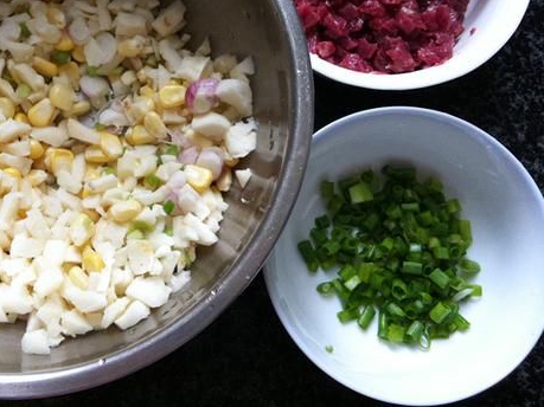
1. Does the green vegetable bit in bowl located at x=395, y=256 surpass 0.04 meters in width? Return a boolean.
true
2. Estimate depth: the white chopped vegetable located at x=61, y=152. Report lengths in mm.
The white chopped vegetable located at x=61, y=152 sits about 511 millimeters away.
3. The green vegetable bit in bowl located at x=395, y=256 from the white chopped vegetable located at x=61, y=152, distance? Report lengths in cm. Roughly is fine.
Close to 14 centimeters.
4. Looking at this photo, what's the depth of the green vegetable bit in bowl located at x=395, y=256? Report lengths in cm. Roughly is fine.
Close to 52 centimeters.
